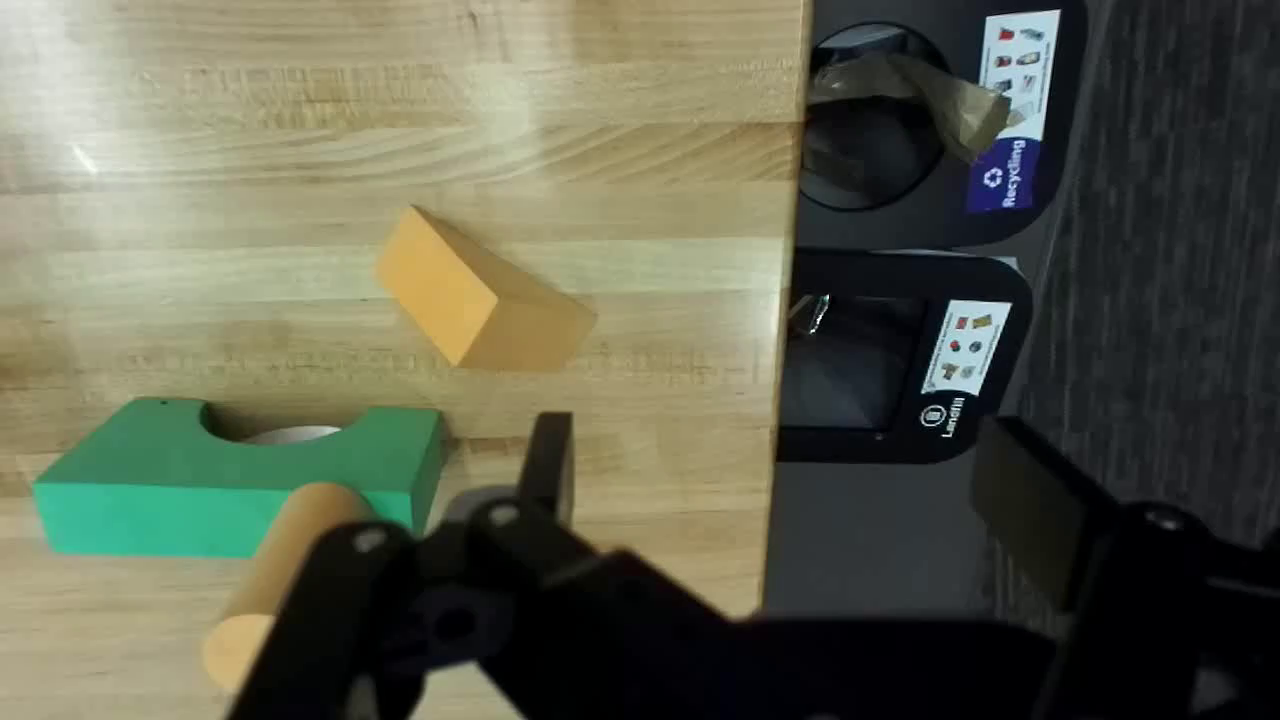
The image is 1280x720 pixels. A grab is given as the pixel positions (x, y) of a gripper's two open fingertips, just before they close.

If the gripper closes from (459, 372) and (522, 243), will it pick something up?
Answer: Yes

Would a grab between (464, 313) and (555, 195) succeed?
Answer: No

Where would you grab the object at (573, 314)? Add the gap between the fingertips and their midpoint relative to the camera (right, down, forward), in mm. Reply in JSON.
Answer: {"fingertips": [[447, 372], [522, 236]], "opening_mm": 76, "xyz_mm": [-72, -25, 334]}

